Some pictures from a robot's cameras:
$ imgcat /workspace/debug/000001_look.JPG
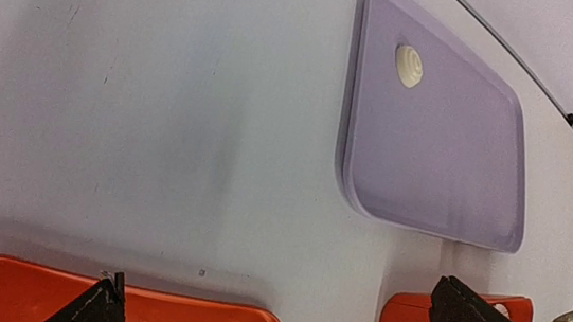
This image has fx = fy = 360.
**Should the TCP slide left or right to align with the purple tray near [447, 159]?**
Right

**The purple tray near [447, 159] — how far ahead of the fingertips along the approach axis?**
About 217 millimeters

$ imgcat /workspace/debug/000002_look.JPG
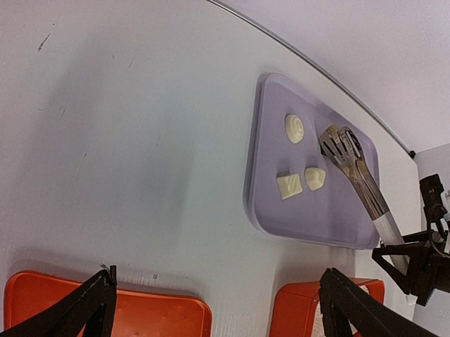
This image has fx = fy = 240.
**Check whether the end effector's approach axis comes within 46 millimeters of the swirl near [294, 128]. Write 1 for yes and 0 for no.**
0

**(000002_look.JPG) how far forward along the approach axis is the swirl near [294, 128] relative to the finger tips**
About 236 millimeters

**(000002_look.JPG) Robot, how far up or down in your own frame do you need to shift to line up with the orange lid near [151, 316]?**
Down by 110 millimeters

